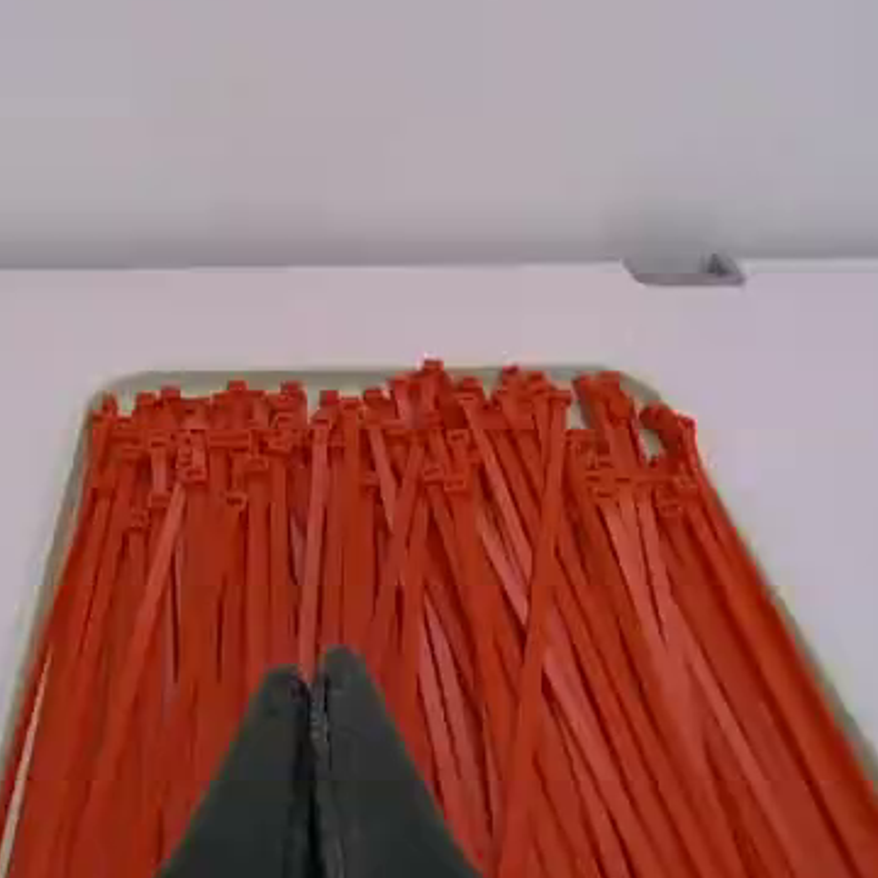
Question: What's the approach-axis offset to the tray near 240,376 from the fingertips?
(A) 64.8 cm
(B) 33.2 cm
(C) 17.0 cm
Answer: B

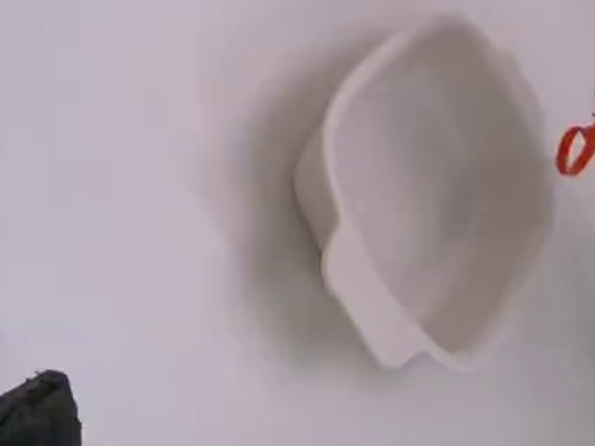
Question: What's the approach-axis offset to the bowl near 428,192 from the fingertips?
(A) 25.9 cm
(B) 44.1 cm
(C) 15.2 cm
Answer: A

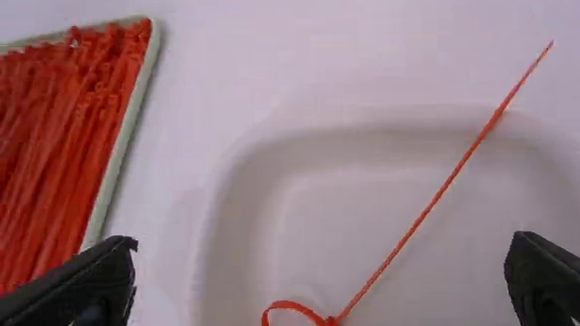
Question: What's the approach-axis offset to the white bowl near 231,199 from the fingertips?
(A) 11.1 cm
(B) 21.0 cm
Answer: A

